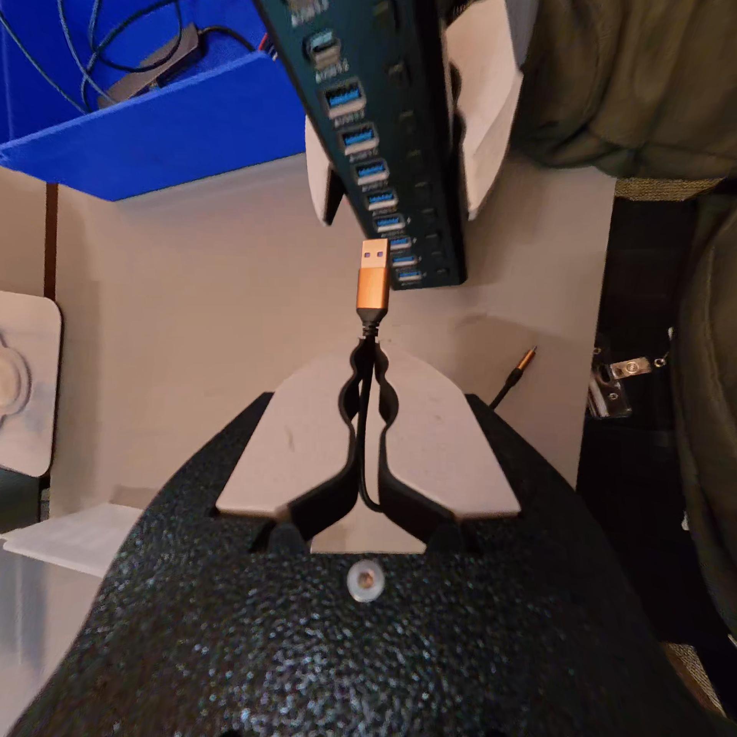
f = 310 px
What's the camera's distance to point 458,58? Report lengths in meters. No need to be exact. about 0.13 m
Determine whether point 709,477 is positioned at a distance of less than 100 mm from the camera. nope
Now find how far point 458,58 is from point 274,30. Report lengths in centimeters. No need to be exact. about 8 cm
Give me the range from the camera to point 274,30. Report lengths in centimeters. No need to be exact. about 9 cm
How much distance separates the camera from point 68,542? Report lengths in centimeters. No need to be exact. about 28 cm
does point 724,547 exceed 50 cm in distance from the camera nope
